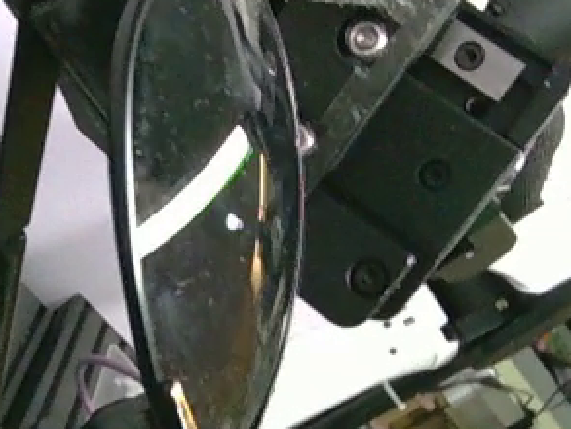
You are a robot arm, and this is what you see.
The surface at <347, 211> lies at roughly 6 inches from the camera.
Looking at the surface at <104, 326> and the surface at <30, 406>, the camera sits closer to the surface at <30, 406>.
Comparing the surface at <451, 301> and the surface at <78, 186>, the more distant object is the surface at <78, 186>.
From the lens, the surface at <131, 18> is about 3 inches away.
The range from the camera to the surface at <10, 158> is 4 inches.
